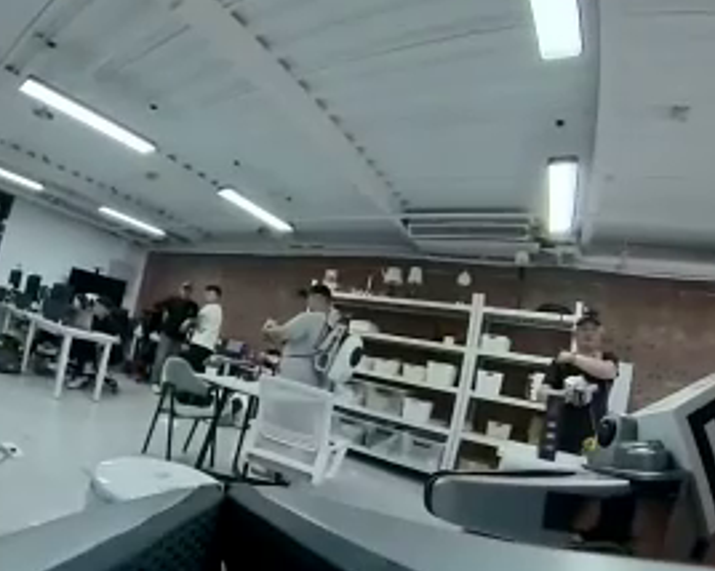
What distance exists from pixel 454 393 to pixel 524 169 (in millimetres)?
2140

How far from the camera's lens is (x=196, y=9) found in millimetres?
1840

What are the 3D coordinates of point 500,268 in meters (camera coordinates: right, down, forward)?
(1.529, -0.180, 4.473)

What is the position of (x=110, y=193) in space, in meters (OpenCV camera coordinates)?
(-3.190, -1.261, 4.546)

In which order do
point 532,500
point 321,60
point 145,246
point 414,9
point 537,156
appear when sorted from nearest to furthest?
point 532,500
point 414,9
point 321,60
point 537,156
point 145,246

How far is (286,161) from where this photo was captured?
3.84 metres

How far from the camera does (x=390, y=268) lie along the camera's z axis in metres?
4.68

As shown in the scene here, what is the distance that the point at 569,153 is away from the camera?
316.3cm

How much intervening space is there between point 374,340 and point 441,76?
9.056ft

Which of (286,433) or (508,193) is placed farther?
(508,193)

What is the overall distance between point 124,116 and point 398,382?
3807 mm

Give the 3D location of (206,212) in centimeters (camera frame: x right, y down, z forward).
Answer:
(-194.9, -99.1, 500.8)

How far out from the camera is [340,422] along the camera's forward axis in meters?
4.21

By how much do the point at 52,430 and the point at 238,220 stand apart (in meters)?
3.51

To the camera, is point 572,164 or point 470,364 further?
point 470,364

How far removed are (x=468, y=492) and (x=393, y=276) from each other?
446.8 cm

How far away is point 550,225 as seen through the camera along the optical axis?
11.549 ft

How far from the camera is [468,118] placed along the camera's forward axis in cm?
296.7

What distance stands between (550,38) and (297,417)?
229.5cm

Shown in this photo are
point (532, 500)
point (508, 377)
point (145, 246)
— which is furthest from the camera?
point (145, 246)

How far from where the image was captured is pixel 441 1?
76.92 inches

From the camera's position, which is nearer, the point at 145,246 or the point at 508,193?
the point at 508,193

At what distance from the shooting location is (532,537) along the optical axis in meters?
0.19
